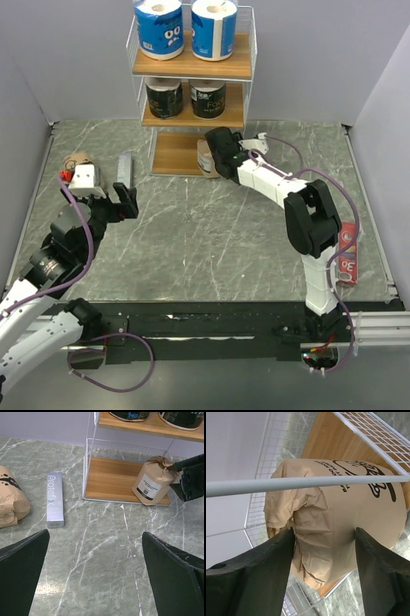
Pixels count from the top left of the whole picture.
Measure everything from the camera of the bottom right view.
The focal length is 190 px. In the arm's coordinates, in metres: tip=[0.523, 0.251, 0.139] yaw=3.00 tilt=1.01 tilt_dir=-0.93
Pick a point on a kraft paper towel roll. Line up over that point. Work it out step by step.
Kraft paper towel roll: at (336, 505)
Where the gripper would land: (323, 533)
Offset right in the image ≈ 0.015 m
Offset up in the image ≈ 0.024 m
Image right, in the arm's axes = (cos(yaw), sin(yaw)) = (cos(3.00), sin(3.00)) = (-0.990, 0.141)
Image up, in the arm's axes = (-sin(yaw), cos(yaw)) = (-0.141, -0.990)
Move = offset right * image right + offset up * image up = 0.015 * (-0.990, 0.141) + 0.024 * (-0.141, -0.990) = (-0.018, -0.022) m
Target = tip + move = (0.523, 0.251) + (-0.018, -0.022) = (0.505, 0.229) m
Length of the move = sqrt((-0.018)^2 + (-0.022)^2) = 0.028 m
Already lined up (within 0.02 m)? 0.028 >= 0.02, so no
